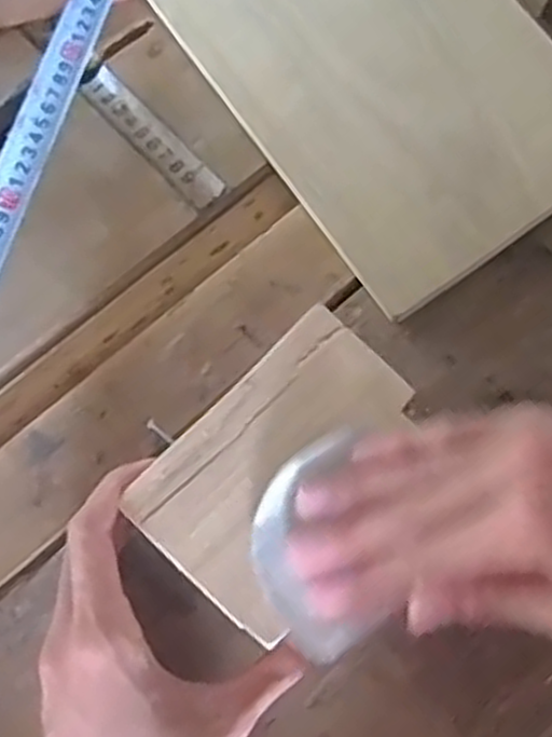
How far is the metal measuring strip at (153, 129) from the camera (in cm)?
48.5
